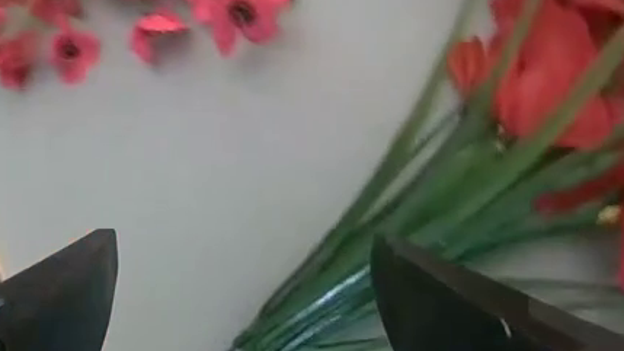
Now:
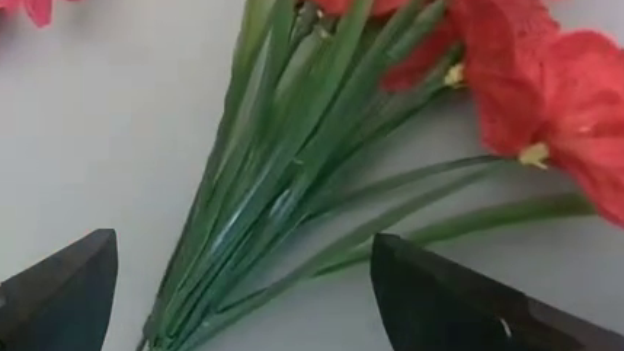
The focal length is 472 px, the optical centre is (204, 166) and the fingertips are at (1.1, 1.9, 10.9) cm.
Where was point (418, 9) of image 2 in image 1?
[597, 153]
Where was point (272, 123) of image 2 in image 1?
[426, 202]
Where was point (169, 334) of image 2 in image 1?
out of view
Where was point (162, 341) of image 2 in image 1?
out of view
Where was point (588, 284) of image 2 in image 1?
out of view
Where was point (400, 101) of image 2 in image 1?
[543, 221]
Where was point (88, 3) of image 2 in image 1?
[267, 49]
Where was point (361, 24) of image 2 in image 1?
[539, 150]
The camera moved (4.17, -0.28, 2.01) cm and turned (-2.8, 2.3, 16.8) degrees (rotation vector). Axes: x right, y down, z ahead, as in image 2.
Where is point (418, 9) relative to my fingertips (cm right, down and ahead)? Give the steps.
Same point in image 1: (597, 153)
Lens distortion: small
Corrected for the turn = (597, 153) rotated by (2.8, -2.3, -16.8) degrees = (546, 23)
Parallax in x = 546 - 418 = 128 px
Pixels from centre = 546 - 204 = 342 px
Depth = (focal length * move right - pixels from centre * move ahead) / parallax = (472 * 4.17 - 342 * 2.01) / 128 = (1968.24 - 687.42) / 128 = 1280.82 / 128 = 10.0 cm
Right of the camera = (x - centre x) * depth / focal length = (418 - 204) * 10.0 / 472 = 4.5 cm
Down from the camera = (y - centre y) * depth / focal length = (9 - 166) * 10.0 / 472 = -3.3 cm
From the fingertips = (right, down, depth) - fingertips = (4.5, -3.3, 10.0) - (1.1, 1.9, 10.9) = (3.4, -5.2, -0.9) cm
If I closed now, would that point be between the fingertips? no
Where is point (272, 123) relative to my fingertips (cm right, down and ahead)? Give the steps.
Same point in image 1: (426, 202)
Lens distortion: small
Corrected for the turn = (426, 202) rotated by (2.8, -2.3, -16.8) degrees = (401, 117)
Parallax in x = 401 - 272 = 129 px
Pixels from centre = 401 - 204 = 197 px
Depth = (focal length * move right - pixels from centre * move ahead) / parallax = (472 * 4.17 - 197 * 2.01) / 129 = (1968.24 - 395.97) / 129 = 1572.27 / 129 = 12.2 cm
Right of the camera = (x - centre x) * depth / focal length = (272 - 204) * 12.2 / 472 = 1.8 cm
Down from the camera = (y - centre y) * depth / focal length = (123 - 166) * 12.2 / 472 = -1.1 cm
From the fingertips = (right, down, depth) - fingertips = (1.8, -1.1, 12.2) - (1.1, 1.9, 10.9) = (0.7, -3.0, 1.3) cm
If I closed now, would that point be between the fingertips? no
